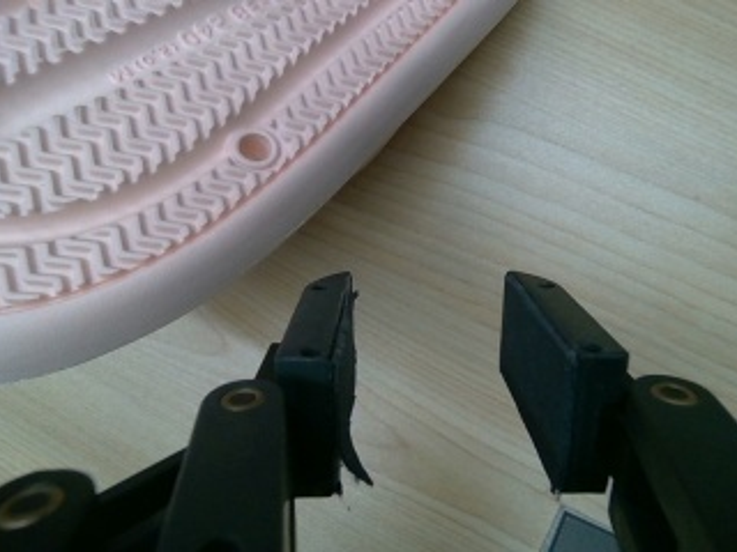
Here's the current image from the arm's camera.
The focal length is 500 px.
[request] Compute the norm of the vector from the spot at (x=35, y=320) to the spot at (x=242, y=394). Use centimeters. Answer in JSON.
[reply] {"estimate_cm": 6.0}
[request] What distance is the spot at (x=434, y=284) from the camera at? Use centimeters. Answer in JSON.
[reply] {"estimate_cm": 19.2}
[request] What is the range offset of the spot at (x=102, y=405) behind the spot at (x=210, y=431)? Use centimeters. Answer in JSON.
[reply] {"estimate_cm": 13.9}
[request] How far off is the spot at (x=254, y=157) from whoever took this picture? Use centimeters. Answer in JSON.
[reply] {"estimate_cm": 12.5}
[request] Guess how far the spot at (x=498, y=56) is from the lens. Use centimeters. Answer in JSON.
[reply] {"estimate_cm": 20.0}
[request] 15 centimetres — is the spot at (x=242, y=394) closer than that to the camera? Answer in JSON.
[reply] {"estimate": true}
